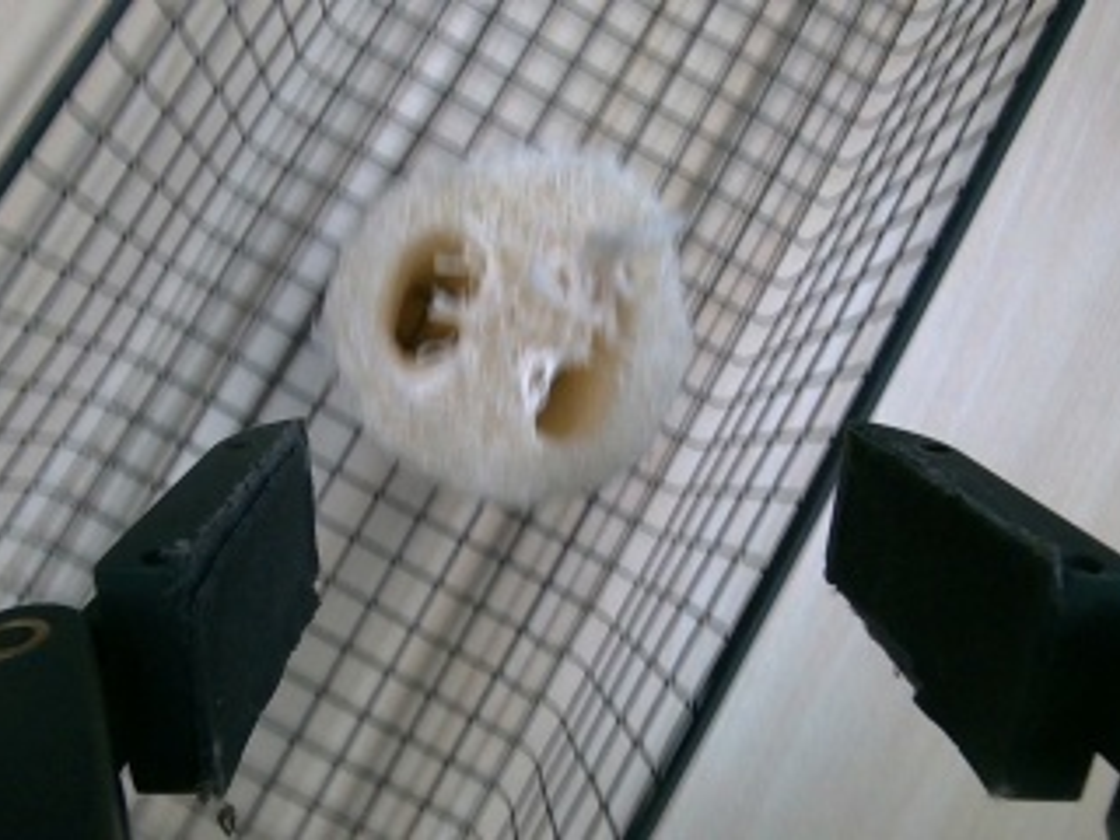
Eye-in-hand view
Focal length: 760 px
### please estimate depth for the loofah near x=516, y=344
Tell me briefly.
Seen from the camera, the loofah near x=516, y=344 lies at a depth of 12.6 cm.

### Let's figure out how wide the loofah near x=516, y=344 is. Tell me briefly.
The true width of the loofah near x=516, y=344 is 5.7 cm.

